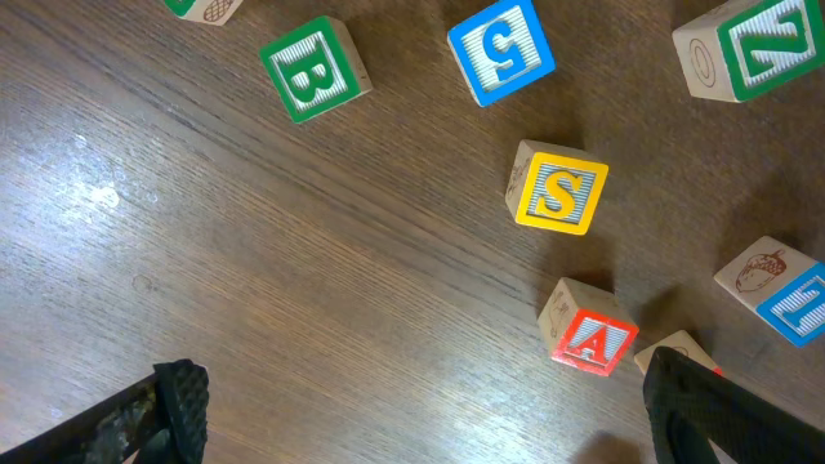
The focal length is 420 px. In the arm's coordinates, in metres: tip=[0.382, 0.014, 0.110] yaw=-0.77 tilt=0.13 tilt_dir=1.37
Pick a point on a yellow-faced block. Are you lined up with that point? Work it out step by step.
Yellow-faced block: pixel (557, 178)
Where the gripper would land: (428, 220)
Offset right in the image ≈ 0.050 m
Offset up in the image ≈ 0.029 m
Image right, in the arm's axes = (cos(yaw), sin(yaw)) = (cos(-0.77), sin(-0.77)) = (0.718, -0.696)
Image up, in the arm's axes = (-sin(yaw), cos(yaw)) = (0.696, 0.718)
Move = offset right × image right + offset up × image up = 0.050 × (0.718, -0.696) + 0.029 × (0.696, 0.718) = (0.056, -0.014) m
Target = tip + move = (0.382, 0.014) + (0.056, -0.014) = (0.438, 0.000) m
Distance to move = √(0.056² + (-0.014)²) = 0.058 m
Lined up (within 0.02 m)? 0.058 ≥ 0.02, so no
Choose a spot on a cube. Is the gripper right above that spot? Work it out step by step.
Cube: pixel (749, 45)
Where the gripper would land: (428, 220)
Offset right in the image ≈ 0.109 m
Offset up in the image ≈ 0.077 m
Image right, in the arm's axes = (cos(yaw), sin(yaw)) = (cos(-0.77), sin(-0.77)) = (0.718, -0.696)
Image up, in the arm's axes = (-sin(yaw), cos(yaw)) = (0.696, 0.718)
Move = offset right × image right + offset up × image up = 0.109 × (0.718, -0.696) + 0.077 × (0.696, 0.718) = (0.132, -0.021) m
Target = tip + move = (0.382, 0.014) + (0.132, -0.021) = (0.514, -0.007) m
Distance to move = √(0.132² + (-0.021)²) = 0.134 m
Lined up (within 0.02 m)? 0.134 ≥ 0.02, so no
